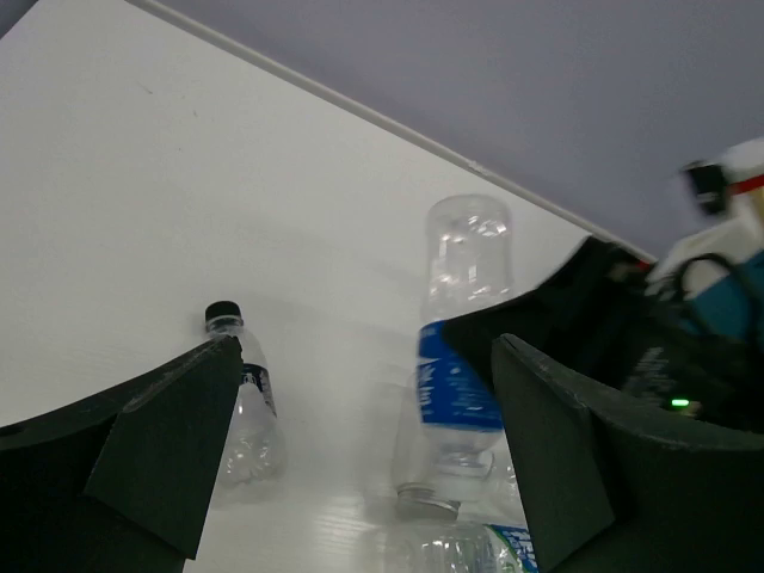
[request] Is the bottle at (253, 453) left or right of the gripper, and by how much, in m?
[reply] 0.101 metres to the left
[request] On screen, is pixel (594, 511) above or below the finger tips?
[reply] below
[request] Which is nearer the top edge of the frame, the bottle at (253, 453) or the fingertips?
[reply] the fingertips
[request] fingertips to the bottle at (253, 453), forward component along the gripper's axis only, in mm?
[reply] 56 millimetres
